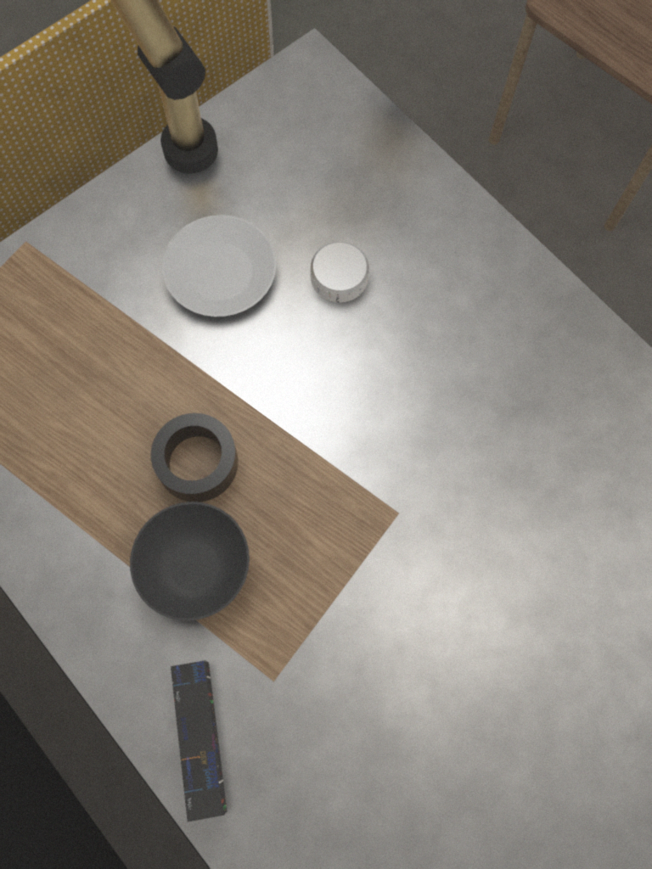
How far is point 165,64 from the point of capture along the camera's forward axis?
1.123 m

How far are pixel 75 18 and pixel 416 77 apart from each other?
128.1cm

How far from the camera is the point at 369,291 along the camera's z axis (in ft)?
4.166

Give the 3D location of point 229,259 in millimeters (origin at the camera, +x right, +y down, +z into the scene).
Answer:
(-143, -260, 1279)

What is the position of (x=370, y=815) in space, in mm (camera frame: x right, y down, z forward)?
(54, 465, 1050)

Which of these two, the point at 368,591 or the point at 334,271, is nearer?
the point at 368,591

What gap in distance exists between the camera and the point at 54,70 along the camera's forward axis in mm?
1300

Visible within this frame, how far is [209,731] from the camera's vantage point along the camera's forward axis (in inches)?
40.92

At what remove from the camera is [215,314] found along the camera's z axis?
122.9 cm

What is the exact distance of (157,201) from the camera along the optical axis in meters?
1.312

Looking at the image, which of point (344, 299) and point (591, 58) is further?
point (591, 58)

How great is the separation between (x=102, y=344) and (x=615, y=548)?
0.767m

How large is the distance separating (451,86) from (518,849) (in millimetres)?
1930

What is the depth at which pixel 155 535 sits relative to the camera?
1130mm

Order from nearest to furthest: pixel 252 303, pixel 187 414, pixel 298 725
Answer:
pixel 298 725 → pixel 187 414 → pixel 252 303

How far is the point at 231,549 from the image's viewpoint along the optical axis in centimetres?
113.4

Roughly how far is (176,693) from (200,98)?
108.0 centimetres

